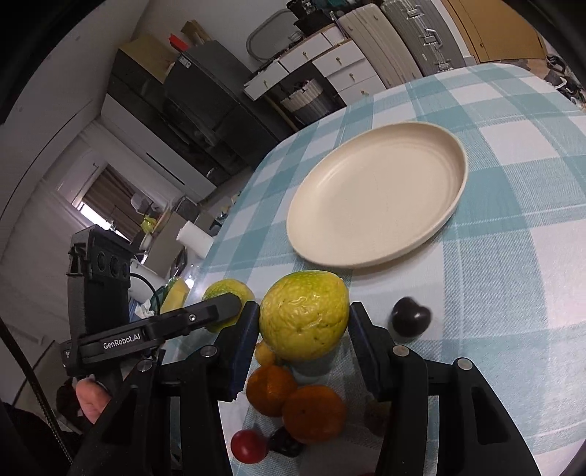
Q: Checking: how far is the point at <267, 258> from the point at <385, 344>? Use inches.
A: Somewhere around 9.3 in.
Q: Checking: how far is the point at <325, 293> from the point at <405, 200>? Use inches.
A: Somewhere around 5.7 in.
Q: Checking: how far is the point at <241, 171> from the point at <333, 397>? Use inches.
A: Somewhere around 113.6 in.
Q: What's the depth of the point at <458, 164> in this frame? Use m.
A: Its depth is about 0.159 m.
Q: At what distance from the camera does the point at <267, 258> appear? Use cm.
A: 30.1 cm or so.
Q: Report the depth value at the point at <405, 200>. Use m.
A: It's 0.198 m away.
